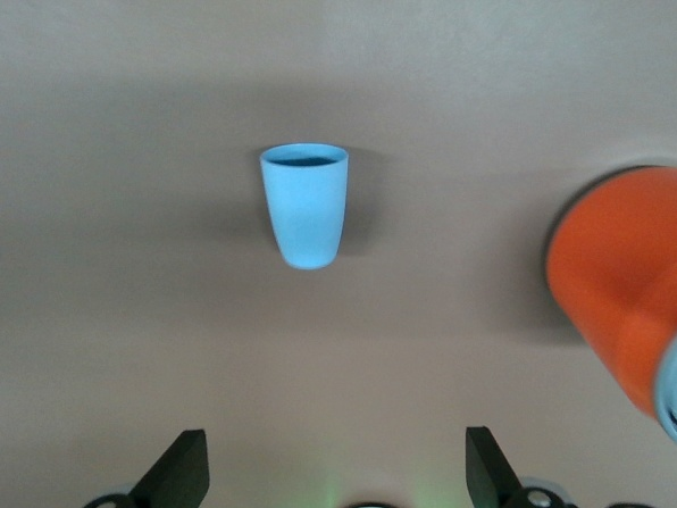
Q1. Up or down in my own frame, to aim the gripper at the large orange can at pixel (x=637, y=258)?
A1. Up.

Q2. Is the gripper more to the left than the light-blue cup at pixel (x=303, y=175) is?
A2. No.

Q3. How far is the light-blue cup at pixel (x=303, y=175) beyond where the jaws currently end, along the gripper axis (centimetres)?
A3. 22.5 centimetres.

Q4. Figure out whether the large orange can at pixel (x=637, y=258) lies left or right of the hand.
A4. Right.

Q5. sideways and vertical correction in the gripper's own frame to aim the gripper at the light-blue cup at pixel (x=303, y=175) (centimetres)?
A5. Left 4.0 centimetres and up 11.9 centimetres.

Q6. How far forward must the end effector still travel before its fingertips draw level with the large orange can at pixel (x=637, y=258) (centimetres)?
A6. 16.9 centimetres.

